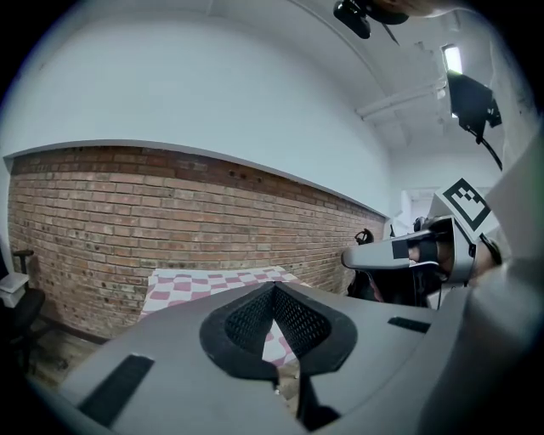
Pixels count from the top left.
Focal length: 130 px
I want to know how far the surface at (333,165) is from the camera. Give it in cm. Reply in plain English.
About 104.6 cm.
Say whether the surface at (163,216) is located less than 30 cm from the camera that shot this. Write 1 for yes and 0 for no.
0
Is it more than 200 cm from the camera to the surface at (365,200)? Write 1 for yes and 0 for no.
0
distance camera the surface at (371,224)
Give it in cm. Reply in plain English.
The depth is 186.3 cm.
